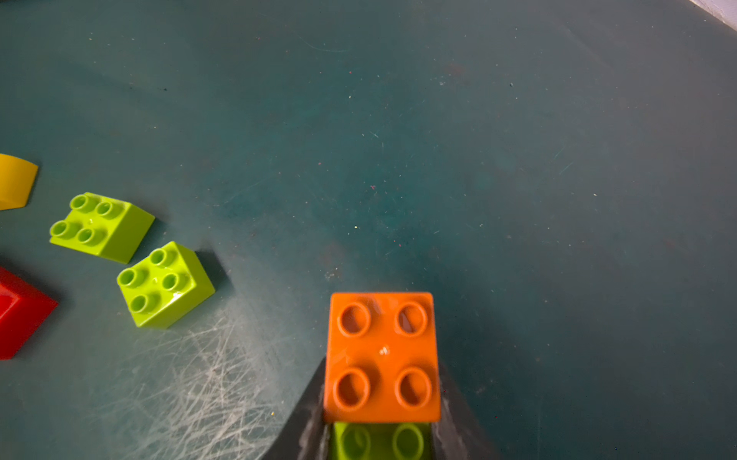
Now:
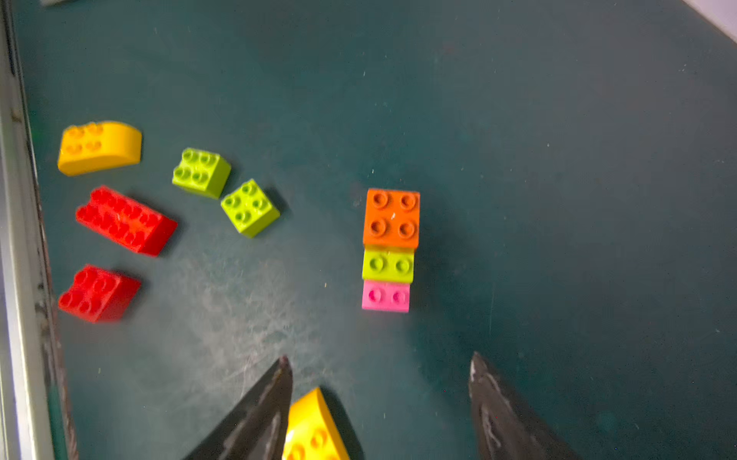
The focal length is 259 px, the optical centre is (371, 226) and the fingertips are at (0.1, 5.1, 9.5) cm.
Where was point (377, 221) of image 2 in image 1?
[352, 374]
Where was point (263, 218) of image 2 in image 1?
[179, 302]
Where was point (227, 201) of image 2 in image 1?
[125, 276]
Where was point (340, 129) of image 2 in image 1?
[312, 168]
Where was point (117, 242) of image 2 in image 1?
out of view
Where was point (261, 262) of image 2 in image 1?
[174, 371]
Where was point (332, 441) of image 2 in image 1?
out of view
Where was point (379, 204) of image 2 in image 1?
[354, 331]
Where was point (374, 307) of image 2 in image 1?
out of view
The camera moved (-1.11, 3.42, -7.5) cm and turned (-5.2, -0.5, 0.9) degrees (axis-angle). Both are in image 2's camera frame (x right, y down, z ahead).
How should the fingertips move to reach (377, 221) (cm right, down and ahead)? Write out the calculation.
In image 1: (352, 374)
Lens distortion: small
Without the rotation = (352, 374) rotated by (5.2, 0.5, -0.9) degrees = (357, 344)
Parallax in y = 344 - 221 = 123 px
Pixels from centre = 344 - 226 = 118 px
Depth = (focal length * move down - pixels from centre * move ahead) / parallax = (259 * 3.42 - 118 * (-7.5)) / 123 = (885.78 - (-885)) / 123 = 1770.78 / 123 = 14.4 cm
Right of the camera = (x - centre x) * depth / focal length = (377 - 371) * 14.4 / 259 = 0.3 cm
Down from the camera = (y - centre y) * depth / focal length = (221 - 226) * 14.4 / 259 = -0.3 cm
Offset = (right, down, depth) - fingertips = (0.3, -0.3, 14.4) - (0.1, 5.1, 9.5) = (0.2, -5.4, 4.9) cm
If I closed now, would that point be between the fingertips? no
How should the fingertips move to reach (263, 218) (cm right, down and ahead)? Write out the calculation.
In image 1: (179, 302)
Lens distortion: small
Without the rotation = (179, 302) rotated by (5.2, 0.5, -0.9) degrees = (188, 280)
Parallax in x = 188 - 263 = -75 px
Pixels from centre = 188 - 371 = -183 px
Depth = (focal length * move right - pixels from centre * move ahead) / parallax = (259 * (-1.11) - (-183) * (-7.5)) / (-75) = (-287.49 - 1372.5) / (-75) = -1659.99 / (-75) = 22.1 cm
Right of the camera = (x - centre x) * depth / focal length = (263 - 371) * 22.1 / 259 = -9.2 cm
Down from the camera = (y - centre y) * depth / focal length = (218 - 226) * 22.1 / 259 = -0.7 cm
Offset = (right, down, depth) - fingertips = (-9.2, -0.7, 22.1) - (0.1, 5.1, 9.5) = (-9.3, -5.8, 12.6) cm
If I closed now, would that point be between the fingertips? no
